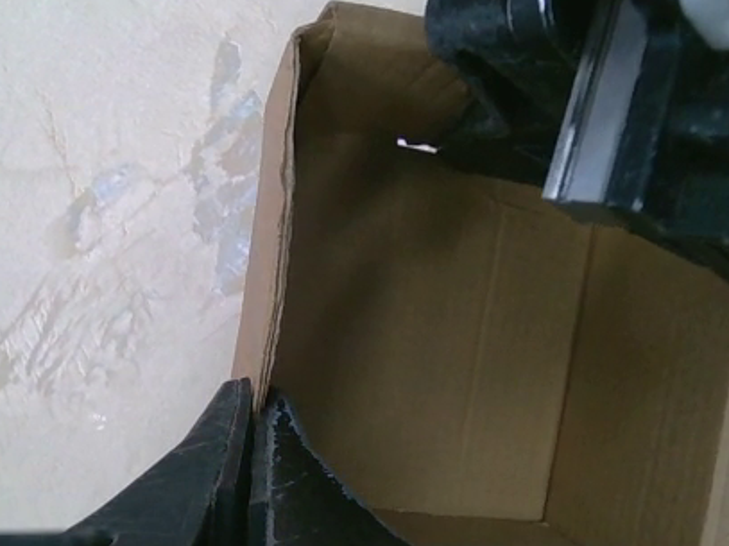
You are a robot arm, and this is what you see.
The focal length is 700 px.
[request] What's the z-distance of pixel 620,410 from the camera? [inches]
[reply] 7.3 inches
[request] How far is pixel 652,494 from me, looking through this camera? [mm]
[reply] 170 millimeters
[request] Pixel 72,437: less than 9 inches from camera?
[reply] nope
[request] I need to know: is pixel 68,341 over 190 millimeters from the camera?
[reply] yep
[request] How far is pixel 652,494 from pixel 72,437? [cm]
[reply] 24.3 centimeters
